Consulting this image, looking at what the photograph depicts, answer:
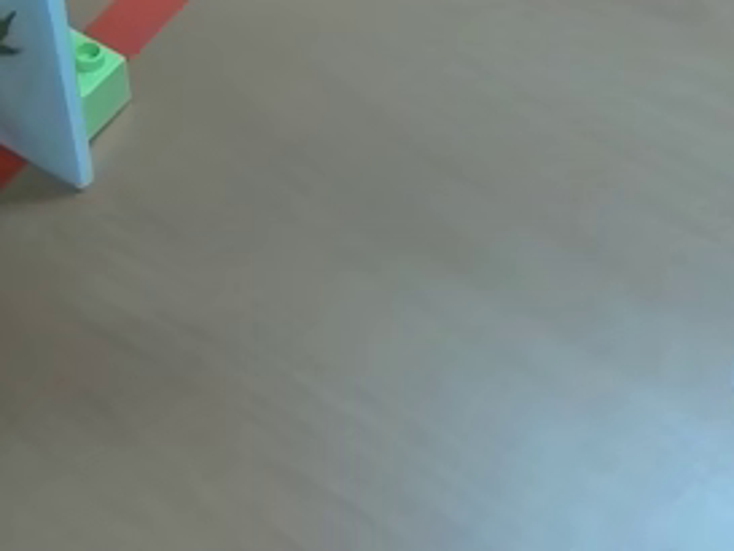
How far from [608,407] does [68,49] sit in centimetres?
18.2

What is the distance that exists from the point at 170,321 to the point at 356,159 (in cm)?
8.2

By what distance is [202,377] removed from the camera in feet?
1.013

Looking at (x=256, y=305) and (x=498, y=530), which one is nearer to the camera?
(x=498, y=530)

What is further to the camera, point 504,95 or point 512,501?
point 504,95

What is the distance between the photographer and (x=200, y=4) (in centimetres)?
37.7

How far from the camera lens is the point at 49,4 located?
264 mm

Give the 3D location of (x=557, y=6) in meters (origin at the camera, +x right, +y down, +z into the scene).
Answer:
(0.070, -0.098, 0.387)

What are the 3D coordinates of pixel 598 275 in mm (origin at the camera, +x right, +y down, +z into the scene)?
(74, 0, 332)

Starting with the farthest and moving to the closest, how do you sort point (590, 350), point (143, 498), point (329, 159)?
point (329, 159) → point (590, 350) → point (143, 498)

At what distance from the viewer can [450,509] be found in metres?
0.293

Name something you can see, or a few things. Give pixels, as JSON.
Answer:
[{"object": "small green block", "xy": [95, 87]}]

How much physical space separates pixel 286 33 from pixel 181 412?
0.473 ft

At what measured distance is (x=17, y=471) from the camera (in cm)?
29.2

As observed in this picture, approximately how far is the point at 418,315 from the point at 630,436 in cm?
7.3

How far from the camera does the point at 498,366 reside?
315mm

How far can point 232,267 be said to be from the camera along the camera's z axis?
1.074ft

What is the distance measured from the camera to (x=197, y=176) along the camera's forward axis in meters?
0.342
